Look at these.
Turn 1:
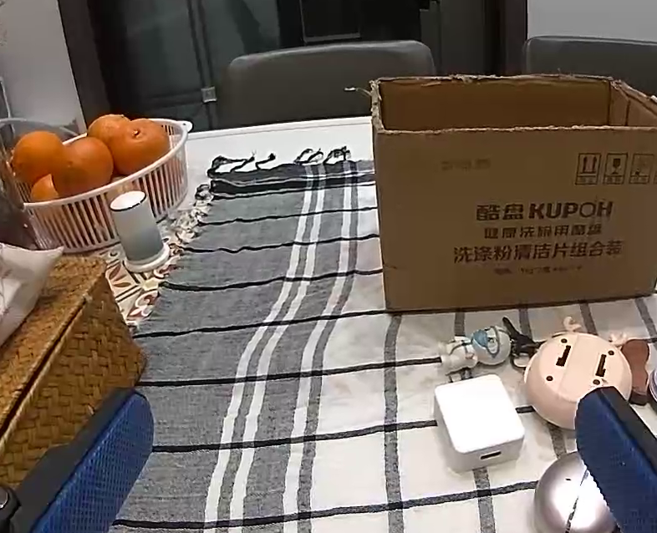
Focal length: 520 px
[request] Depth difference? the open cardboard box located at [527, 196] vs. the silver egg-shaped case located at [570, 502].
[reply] 103 mm
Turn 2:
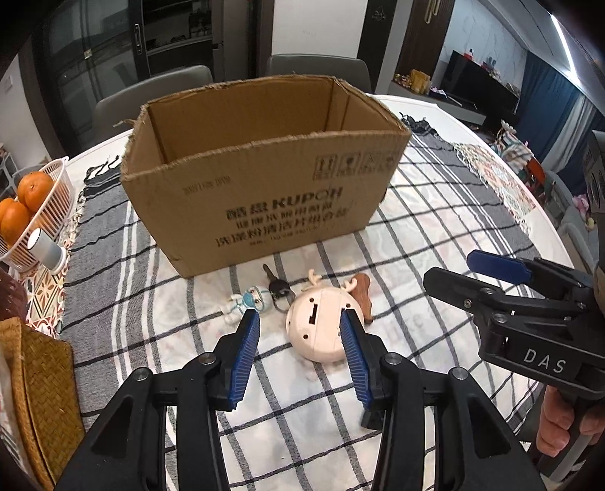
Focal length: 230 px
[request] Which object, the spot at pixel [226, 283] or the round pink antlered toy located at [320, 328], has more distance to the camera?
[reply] the spot at pixel [226, 283]
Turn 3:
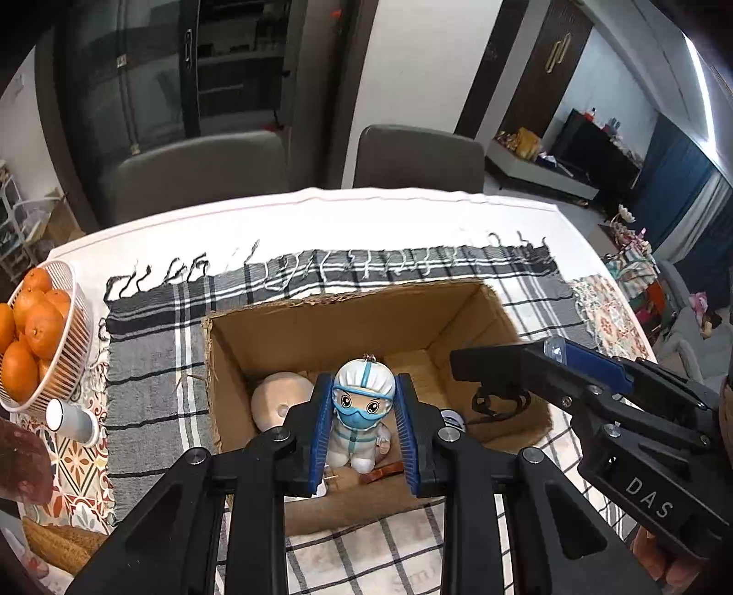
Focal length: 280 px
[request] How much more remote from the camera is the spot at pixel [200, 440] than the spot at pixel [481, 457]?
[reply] 180 mm
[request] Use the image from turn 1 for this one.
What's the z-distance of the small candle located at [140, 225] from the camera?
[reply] 480 mm
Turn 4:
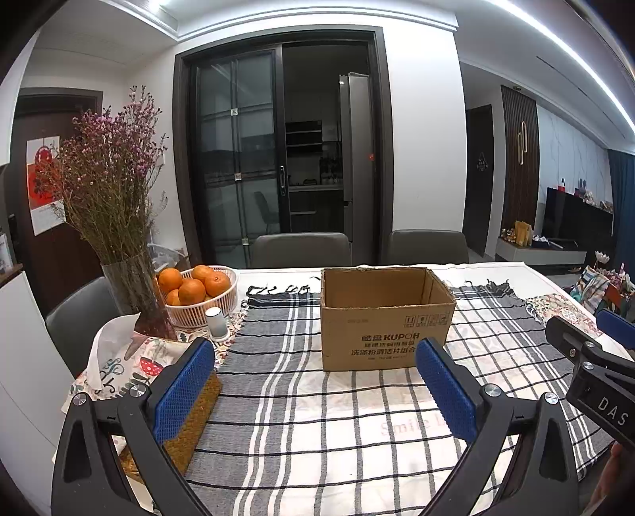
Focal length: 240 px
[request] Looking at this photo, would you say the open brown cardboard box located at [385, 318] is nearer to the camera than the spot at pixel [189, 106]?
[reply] yes
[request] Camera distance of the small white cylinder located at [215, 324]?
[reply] 505 mm
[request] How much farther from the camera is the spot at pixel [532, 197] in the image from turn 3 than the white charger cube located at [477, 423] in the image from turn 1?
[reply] 1979 mm
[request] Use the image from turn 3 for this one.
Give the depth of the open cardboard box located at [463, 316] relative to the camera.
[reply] 268 mm
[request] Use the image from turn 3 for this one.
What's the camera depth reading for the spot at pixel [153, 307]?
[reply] 314 mm
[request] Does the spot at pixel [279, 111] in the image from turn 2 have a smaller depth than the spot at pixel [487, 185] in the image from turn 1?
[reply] yes
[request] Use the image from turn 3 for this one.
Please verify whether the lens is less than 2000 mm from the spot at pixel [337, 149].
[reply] yes
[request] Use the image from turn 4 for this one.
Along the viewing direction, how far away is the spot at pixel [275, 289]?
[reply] 739 mm
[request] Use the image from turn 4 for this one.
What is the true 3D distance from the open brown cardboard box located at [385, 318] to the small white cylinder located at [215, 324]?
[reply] 363 mm
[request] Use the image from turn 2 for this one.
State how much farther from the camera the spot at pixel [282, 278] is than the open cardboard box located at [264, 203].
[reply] 68 mm
